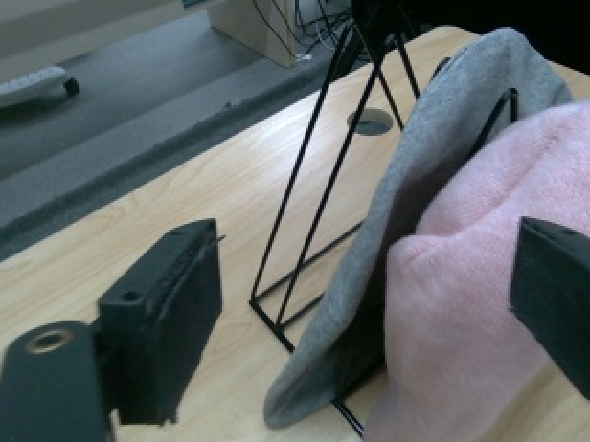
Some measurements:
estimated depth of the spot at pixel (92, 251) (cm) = 35.5
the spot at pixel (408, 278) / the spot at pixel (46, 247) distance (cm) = 33.2
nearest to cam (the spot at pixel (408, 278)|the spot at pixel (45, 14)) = spot at pixel (408, 278)
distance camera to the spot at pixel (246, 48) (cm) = 177.5
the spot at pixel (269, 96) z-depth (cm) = 153.1
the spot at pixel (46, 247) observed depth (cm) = 36.2
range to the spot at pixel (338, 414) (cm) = 25.3
